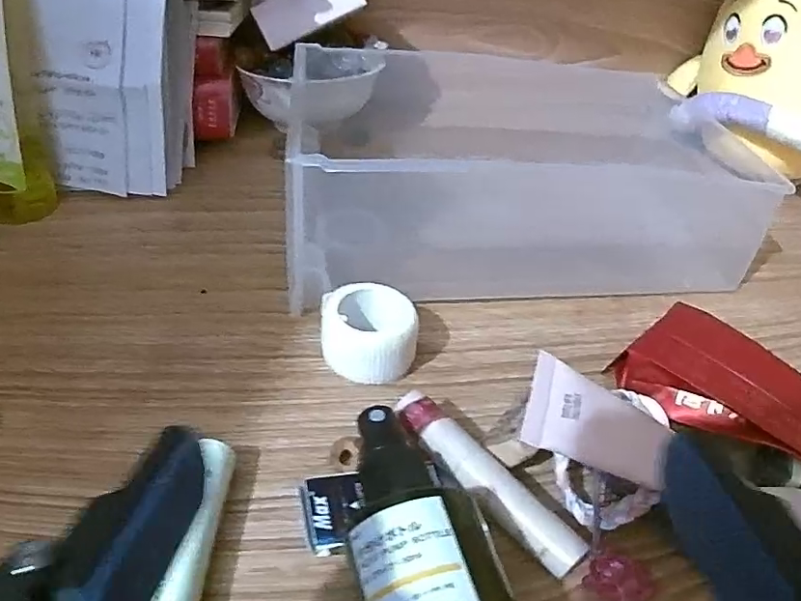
**Question:** How wide do my fingers need to spread to hold the white tape roll at (374, 348)?
A) 0.5 in
B) 0.9 in
C) 1.5 in
**Answer:** C

**Question:** Depth check: which is nearer the camera, the white tape roll at (374, 348) or the bowl at (337, 87)?
A) the white tape roll
B) the bowl
**Answer:** A

**Question:** Depth estimate for the yellow chick plush at (776, 70), please.
A) 15.3 in
B) 7.0 in
**Answer:** A

